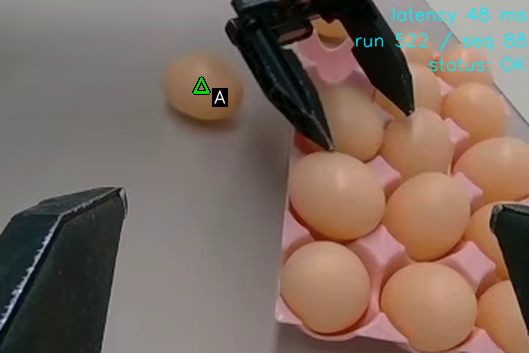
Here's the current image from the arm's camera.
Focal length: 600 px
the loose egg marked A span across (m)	0.048
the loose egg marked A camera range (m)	0.343
